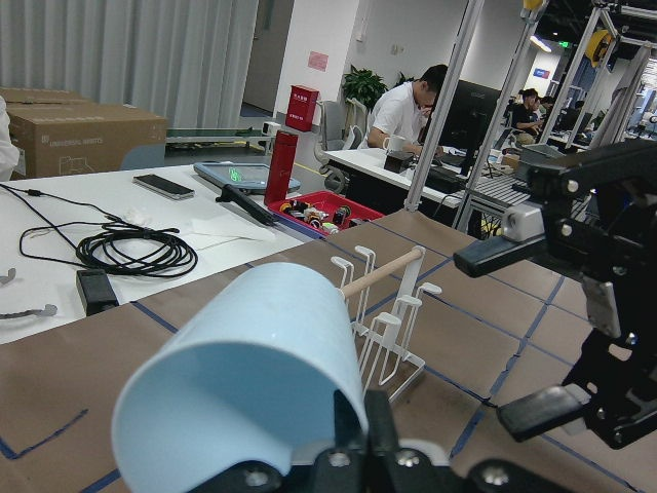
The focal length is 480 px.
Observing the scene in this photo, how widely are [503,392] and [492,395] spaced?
0.027 meters

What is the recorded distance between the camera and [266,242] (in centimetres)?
117.7

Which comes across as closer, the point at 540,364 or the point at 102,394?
the point at 102,394

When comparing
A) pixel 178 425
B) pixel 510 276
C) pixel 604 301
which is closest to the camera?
pixel 178 425

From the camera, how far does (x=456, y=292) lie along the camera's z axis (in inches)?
39.66

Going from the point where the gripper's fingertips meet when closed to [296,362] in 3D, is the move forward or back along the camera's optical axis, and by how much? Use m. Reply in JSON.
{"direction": "forward", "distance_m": 0.043}

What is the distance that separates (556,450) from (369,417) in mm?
612

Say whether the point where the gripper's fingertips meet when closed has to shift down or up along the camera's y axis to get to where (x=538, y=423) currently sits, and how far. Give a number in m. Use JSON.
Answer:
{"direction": "down", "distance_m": 0.025}

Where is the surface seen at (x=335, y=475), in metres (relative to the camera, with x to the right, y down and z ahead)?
(0.001, 0.051, 0.107)

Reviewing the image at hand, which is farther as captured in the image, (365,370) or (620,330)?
(365,370)

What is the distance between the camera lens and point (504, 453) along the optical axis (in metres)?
0.602

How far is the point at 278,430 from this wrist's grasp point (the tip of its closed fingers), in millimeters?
39

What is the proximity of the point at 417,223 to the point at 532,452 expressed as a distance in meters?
0.817

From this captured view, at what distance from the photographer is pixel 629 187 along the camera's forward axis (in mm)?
207

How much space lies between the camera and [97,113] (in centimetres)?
290.6

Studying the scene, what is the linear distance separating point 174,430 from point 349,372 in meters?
0.064

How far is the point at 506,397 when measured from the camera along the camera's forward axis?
2.327 ft

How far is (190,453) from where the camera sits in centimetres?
16.1

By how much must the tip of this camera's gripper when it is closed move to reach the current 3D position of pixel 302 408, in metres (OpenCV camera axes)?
(-0.024, 0.005, 0.025)

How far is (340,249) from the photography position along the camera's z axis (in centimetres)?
106.5

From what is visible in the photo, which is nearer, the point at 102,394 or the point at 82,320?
the point at 102,394

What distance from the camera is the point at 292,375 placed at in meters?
0.196

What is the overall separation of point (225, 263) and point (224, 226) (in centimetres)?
19.6

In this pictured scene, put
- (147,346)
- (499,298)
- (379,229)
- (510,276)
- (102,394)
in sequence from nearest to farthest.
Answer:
(102,394) → (147,346) → (499,298) → (510,276) → (379,229)

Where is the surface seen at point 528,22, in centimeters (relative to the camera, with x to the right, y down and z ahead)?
(68.8, -79.0, 165.8)

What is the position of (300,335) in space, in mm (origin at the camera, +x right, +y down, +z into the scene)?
(-9, 25, 140)

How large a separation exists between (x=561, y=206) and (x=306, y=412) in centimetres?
13.4
